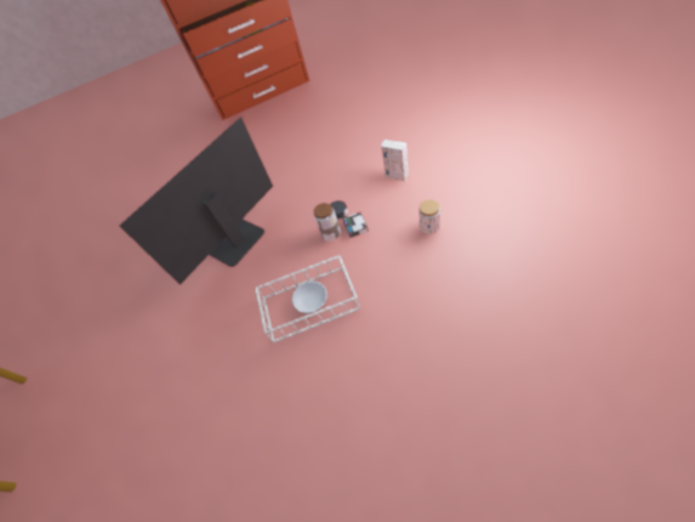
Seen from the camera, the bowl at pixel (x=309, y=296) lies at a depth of 4 feet.
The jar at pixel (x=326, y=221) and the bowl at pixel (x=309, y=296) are 1 foot apart.
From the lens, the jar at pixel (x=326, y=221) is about 5 feet away.
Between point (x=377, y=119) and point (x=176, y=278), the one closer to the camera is point (x=176, y=278).
